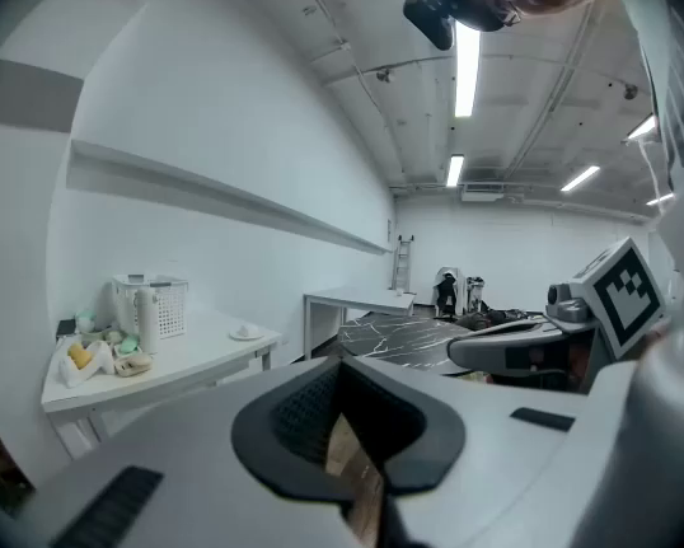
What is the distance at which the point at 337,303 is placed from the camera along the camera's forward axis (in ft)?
5.659

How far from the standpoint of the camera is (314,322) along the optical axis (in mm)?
2077

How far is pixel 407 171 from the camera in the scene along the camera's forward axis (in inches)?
152.16

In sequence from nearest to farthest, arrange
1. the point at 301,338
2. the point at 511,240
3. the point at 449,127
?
the point at 301,338 → the point at 449,127 → the point at 511,240

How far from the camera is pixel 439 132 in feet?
8.164

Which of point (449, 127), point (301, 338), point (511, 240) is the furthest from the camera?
point (511, 240)

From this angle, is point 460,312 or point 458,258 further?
point 458,258

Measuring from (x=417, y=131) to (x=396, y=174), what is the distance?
1253 millimetres

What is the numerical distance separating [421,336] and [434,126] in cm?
315.4

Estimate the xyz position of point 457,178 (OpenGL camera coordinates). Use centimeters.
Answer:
(217.5, 178.3, -307.7)

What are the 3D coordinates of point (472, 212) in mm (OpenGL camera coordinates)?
(3312, 1528, -4211)

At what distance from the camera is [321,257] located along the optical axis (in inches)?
83.22

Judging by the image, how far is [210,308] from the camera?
1013 millimetres

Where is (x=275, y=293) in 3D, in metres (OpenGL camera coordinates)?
(-0.543, -0.158, -1.516)

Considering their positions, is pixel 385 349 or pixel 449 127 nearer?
pixel 385 349

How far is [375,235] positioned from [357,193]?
3.475ft

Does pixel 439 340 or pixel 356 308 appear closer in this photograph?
pixel 439 340

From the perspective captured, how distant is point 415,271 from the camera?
4.893m

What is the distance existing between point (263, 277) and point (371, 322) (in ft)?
2.800

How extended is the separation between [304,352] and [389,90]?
10.794ft

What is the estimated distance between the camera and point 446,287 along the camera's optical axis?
299.5cm

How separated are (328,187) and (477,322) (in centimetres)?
210.0

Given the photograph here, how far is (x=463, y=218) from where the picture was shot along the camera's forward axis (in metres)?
4.318
